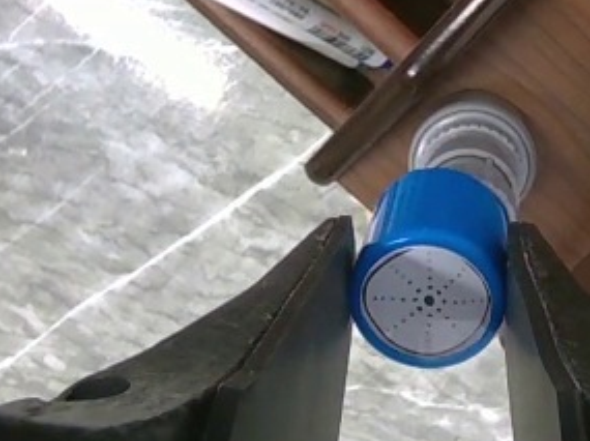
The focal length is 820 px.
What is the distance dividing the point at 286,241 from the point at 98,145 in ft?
0.276

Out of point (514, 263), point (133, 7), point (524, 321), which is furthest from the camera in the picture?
point (133, 7)

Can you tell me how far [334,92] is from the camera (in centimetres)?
25.7

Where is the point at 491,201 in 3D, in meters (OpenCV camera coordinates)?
(0.038, -0.003, 0.154)

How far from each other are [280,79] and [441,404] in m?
0.231

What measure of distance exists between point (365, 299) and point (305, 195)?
22.8cm

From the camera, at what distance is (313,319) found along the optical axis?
0.098m

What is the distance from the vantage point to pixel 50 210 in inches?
14.20

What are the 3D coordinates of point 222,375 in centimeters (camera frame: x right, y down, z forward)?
(-0.7, 1.5, 8.3)

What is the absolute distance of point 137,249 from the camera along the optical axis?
358 millimetres

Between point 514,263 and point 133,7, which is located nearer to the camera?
point 514,263

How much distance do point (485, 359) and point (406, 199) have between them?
66 millimetres

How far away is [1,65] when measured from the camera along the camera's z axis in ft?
1.123

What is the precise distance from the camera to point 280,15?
0.241 m

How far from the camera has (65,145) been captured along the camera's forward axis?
34.8 cm

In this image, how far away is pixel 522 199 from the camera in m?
0.221

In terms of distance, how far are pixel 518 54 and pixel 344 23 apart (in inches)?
2.53

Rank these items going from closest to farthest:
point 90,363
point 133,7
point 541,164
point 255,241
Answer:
point 541,164 < point 133,7 < point 255,241 < point 90,363

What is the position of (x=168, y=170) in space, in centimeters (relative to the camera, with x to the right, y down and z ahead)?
(-4.9, -2.1, 34.2)

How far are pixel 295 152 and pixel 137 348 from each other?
0.380 feet

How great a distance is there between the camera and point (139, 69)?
0.329m

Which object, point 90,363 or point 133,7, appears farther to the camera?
point 90,363

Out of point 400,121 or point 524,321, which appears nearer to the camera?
point 524,321
